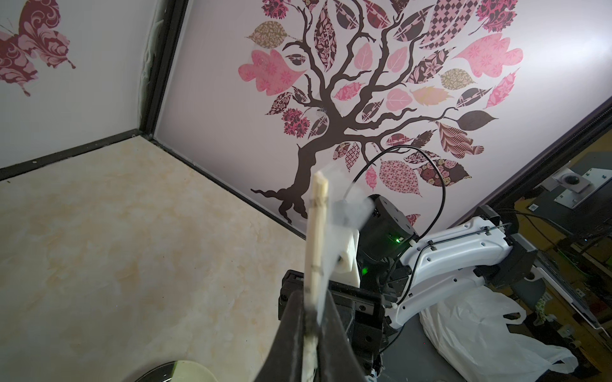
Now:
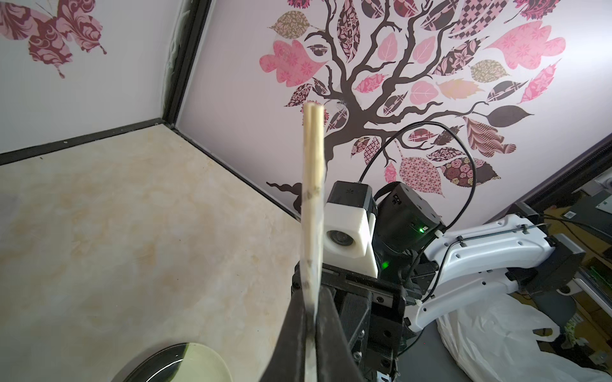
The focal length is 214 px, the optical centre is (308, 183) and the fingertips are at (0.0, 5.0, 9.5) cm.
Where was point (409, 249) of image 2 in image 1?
[386, 257]
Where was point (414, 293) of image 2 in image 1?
[390, 297]
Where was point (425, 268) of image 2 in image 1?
[399, 272]
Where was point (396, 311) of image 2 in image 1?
[376, 317]
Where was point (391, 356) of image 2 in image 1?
[371, 358]
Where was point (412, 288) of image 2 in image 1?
[389, 293]
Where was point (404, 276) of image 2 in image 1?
[382, 282]
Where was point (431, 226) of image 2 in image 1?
[406, 236]
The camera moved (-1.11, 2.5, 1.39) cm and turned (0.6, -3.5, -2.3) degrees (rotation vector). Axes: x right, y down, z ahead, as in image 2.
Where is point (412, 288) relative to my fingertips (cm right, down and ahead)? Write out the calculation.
In image 1: (389, 293)
Lens distortion: small, but non-square pixels can throw off triangulation
Depth ≈ 27.3 cm
Right of the camera ≈ 13.4 cm
Down from the camera ≈ 12.6 cm
Offset = (right, down, depth) - fingertips = (13.4, 12.6, 27.3) - (0.0, 5.0, 9.5) = (13.4, 7.6, 17.8) cm
Would closing now pinch that exact spot? no
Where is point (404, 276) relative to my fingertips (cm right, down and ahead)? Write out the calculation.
In image 1: (382, 282)
Lens distortion: small
With the camera's turn undone = (382, 282) rotated by (-0.6, 3.5, 2.3) degrees = (393, 290)
Parallax in y = 290 - 276 = 14 px
Pixels from centre = 290 - 183 = 107 px
Depth = (focal length · move down - pixels from centre · move ahead) / parallax = (214 · 2.5 - 107 · 1.39) / 14 = (535 - 148.73) / 14 = 386.27 / 14 = 27.6 cm
Right of the camera ≈ 12.5 cm
Down from the camera ≈ 11.3 cm
Offset = (right, down, depth) - fingertips = (12.5, 11.3, 27.6) - (0.0, 5.0, 9.5) = (12.5, 6.3, 18.1) cm
Would closing now pinch that exact spot? no
